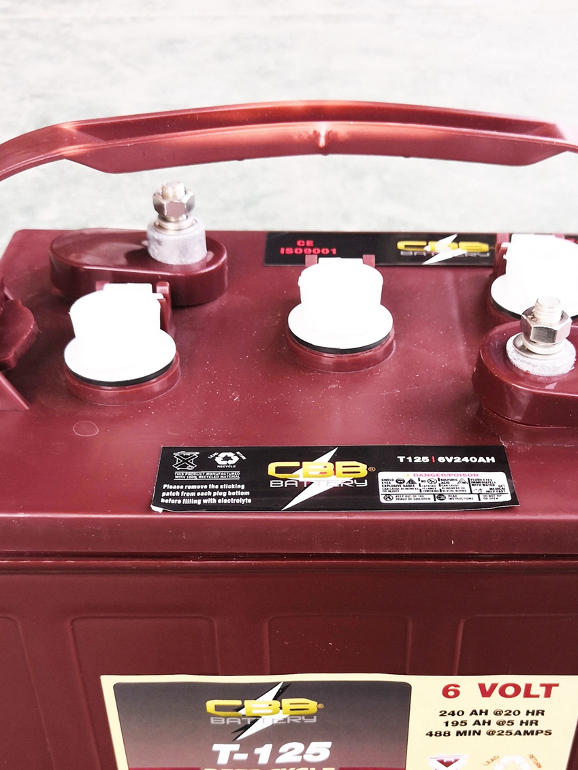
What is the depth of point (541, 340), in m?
0.310
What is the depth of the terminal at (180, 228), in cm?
37.8
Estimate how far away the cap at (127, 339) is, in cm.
33.7
